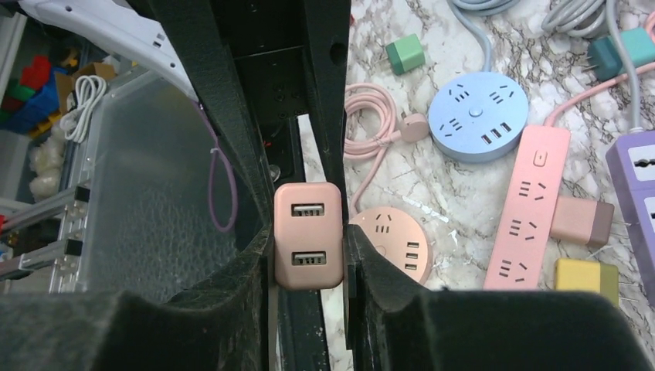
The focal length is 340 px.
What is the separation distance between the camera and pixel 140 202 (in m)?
0.635

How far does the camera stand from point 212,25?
127 millimetres

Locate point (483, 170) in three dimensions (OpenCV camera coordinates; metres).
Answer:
(0.180, -0.020, 0.391)

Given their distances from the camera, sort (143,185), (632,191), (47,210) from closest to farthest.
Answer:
(632,191) → (143,185) → (47,210)

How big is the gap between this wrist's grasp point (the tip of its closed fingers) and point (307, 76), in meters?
0.072

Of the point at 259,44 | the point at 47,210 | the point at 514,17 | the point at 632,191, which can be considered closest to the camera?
the point at 259,44

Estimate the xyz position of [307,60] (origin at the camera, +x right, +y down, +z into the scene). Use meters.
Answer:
(-0.011, -0.059, 0.155)

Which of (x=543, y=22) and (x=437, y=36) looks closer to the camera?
(x=543, y=22)

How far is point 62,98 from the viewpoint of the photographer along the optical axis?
6.515ft

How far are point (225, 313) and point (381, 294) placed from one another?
0.032 m

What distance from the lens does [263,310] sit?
86 millimetres

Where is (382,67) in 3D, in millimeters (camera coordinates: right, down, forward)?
(79, -180, 500)

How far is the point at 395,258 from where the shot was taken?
37.2 centimetres

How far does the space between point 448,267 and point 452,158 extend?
0.428 feet

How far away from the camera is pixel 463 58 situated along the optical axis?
0.449 meters

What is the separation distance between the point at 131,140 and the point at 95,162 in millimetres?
116

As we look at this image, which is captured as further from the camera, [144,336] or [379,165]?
[379,165]

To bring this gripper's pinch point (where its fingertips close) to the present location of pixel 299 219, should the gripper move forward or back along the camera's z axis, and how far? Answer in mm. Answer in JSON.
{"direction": "back", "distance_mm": 25}

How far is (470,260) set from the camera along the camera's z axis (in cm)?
36.6

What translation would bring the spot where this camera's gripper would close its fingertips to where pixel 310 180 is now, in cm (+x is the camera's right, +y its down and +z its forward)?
(-2.2, -2.9, 34.0)

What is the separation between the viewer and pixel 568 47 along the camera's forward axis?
1.298ft

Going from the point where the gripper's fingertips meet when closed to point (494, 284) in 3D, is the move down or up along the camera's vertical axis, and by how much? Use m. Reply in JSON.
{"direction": "down", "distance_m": 0.076}

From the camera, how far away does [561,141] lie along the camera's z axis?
34.1 cm

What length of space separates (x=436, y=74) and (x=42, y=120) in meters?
2.487

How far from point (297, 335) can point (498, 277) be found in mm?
247

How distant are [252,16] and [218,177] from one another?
45.3cm

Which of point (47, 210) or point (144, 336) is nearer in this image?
point (144, 336)
